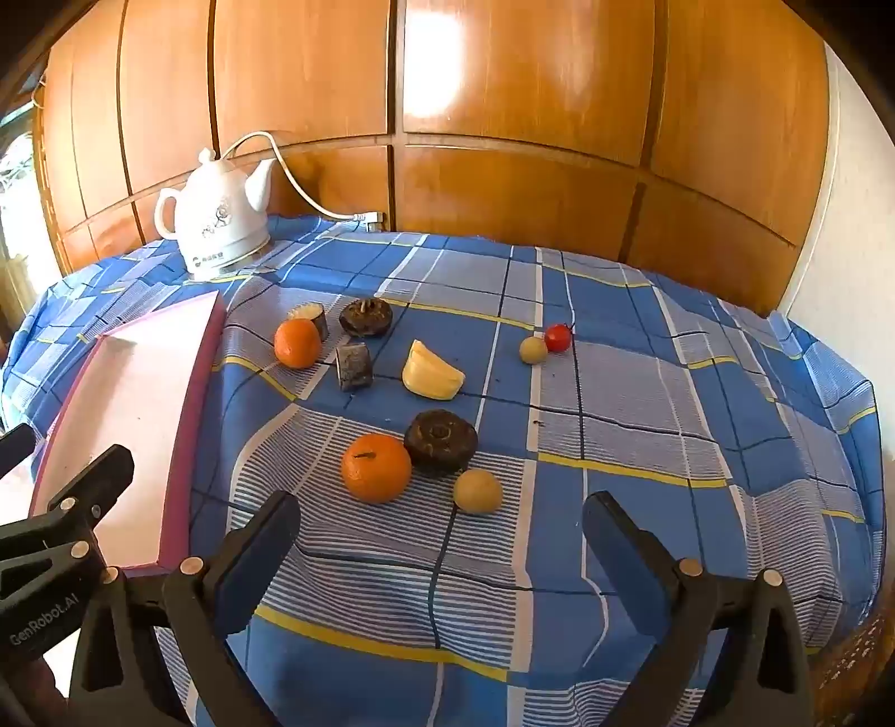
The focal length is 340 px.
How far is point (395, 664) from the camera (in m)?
0.114
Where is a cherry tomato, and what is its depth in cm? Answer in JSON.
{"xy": [557, 336], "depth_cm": 29.7}
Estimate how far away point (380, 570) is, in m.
0.145
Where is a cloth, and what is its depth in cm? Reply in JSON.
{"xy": [725, 428], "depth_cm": 23.9}
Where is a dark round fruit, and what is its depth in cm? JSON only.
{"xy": [439, 440], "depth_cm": 20.2}
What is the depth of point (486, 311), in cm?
34.7
